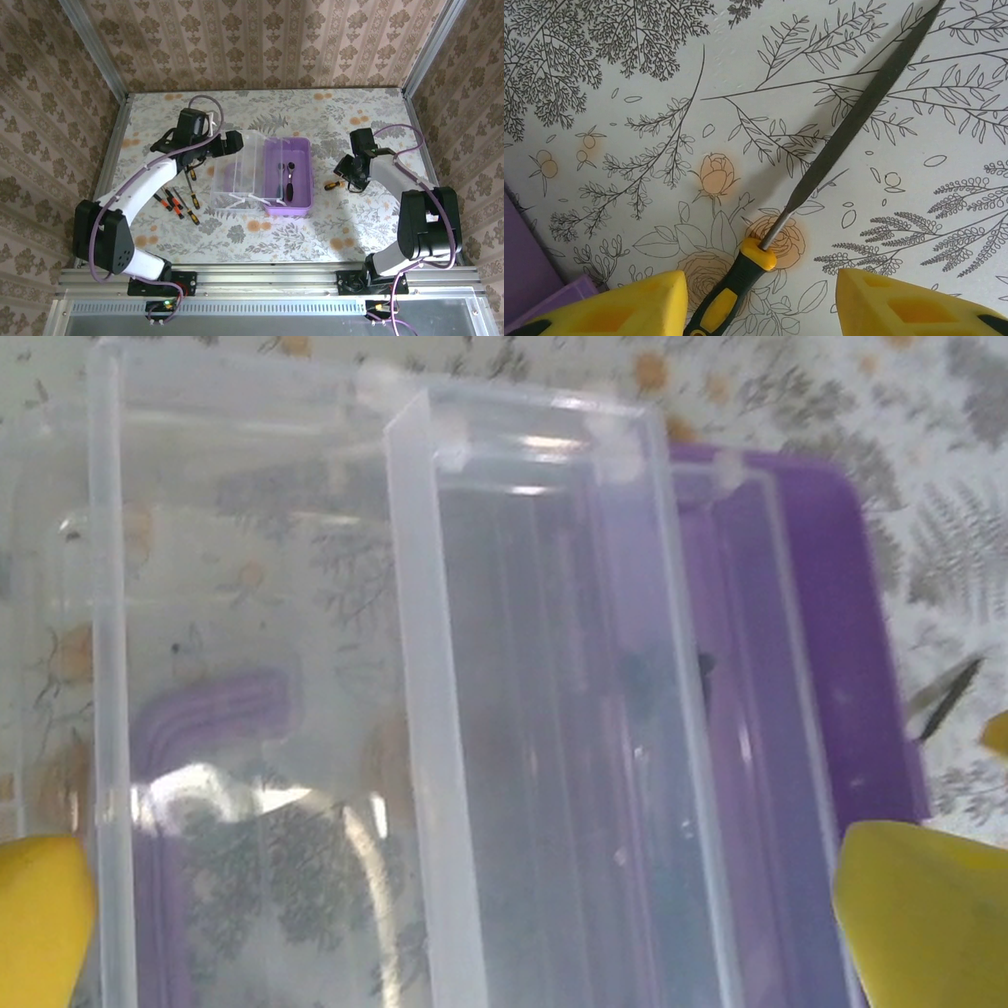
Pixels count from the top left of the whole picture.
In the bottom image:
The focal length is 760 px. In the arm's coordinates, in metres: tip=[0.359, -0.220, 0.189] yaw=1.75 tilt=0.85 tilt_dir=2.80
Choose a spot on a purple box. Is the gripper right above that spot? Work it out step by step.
Purple box: at (828, 591)
Spot straight below the gripper: (197, 821)
Gap right in the image ~ 0.248 m
Gap up in the image ~ 0.091 m
Image right, in the arm's axes = (cos(yaw), sin(yaw)) = (cos(1.75), sin(1.75)) = (-0.178, 0.984)
Image up, in the arm's axes = (-sin(yaw), cos(yaw)) = (-0.984, -0.178)
Move = gap right * image right + gap up * image up = 0.248 * (-0.178, 0.984) + 0.091 * (-0.984, -0.178) = (-0.134, 0.228) m
Target = tip + move = (0.359, -0.220) + (-0.134, 0.228) = (0.225, 0.008) m
Length of the move = sqrt((-0.134)**2 + 0.228**2) = 0.264 m
Lined up (within 0.02 m)? 0.264 >= 0.02, so no
